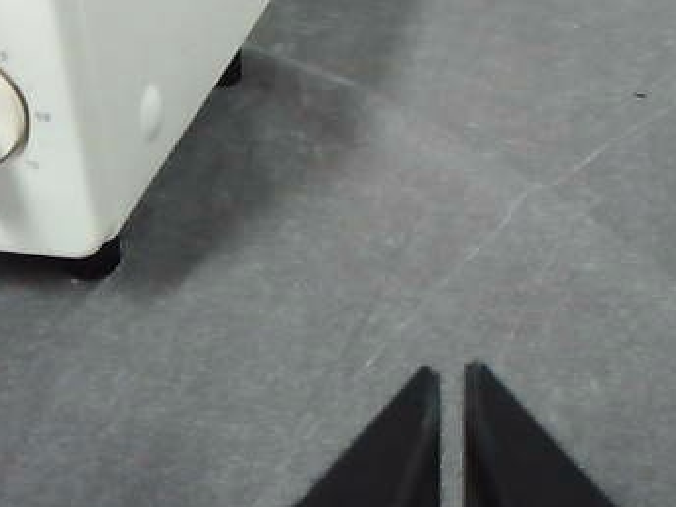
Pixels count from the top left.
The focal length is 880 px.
Who's farther from the camera here, the spot at 559,114 or the spot at 568,238?
Answer:
the spot at 559,114
Who's farther from the camera here, the spot at 67,79 or the spot at 431,297?
Answer:
the spot at 431,297
Who's farther from the camera here, the spot at 24,134 or the spot at 488,331?
Answer:
the spot at 488,331
Estimate how far from the lens the spot at 146,458 is. [m]
Answer:
0.258 meters
what's the real distance the spot at 568,238 to the spot at 559,114
[m]
Answer:
0.097 meters
